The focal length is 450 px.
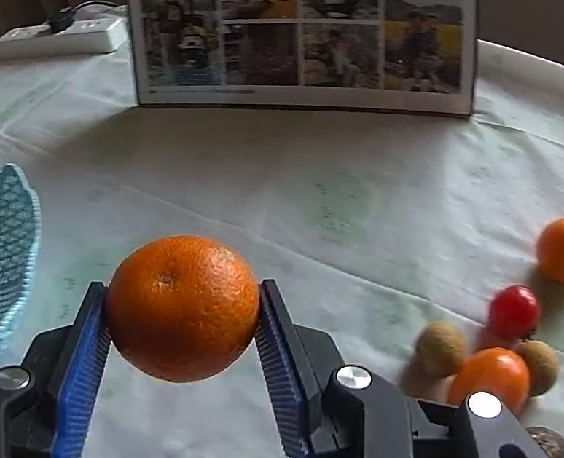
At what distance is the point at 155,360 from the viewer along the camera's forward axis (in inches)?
4.00

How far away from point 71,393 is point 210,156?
0.267m

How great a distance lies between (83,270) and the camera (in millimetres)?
252

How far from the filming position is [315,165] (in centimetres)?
31.5

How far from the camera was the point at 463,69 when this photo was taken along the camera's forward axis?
33.2cm

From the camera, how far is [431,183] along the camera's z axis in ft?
0.977

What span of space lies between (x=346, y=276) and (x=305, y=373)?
16.7 cm

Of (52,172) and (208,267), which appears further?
(52,172)

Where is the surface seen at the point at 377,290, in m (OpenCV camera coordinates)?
(0.053, 0.034, 0.242)

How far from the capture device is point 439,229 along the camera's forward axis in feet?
0.888

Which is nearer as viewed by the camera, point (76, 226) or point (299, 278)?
point (299, 278)

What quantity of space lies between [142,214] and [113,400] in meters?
0.130

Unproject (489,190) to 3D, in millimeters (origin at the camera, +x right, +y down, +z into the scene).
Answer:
(147, -23, 291)

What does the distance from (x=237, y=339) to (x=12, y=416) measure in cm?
5.5

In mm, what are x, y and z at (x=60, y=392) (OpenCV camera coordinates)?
(-38, 31, 69)

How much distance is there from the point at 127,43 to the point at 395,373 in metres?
0.471

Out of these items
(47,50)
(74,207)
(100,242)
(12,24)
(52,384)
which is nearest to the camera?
(52,384)

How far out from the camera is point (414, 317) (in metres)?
0.230

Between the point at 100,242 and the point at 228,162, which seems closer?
the point at 100,242

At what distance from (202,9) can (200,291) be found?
0.301m

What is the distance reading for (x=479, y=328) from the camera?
223 mm

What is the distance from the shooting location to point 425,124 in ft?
1.132

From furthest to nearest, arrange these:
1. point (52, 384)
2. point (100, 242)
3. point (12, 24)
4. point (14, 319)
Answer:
1. point (12, 24)
2. point (100, 242)
3. point (14, 319)
4. point (52, 384)
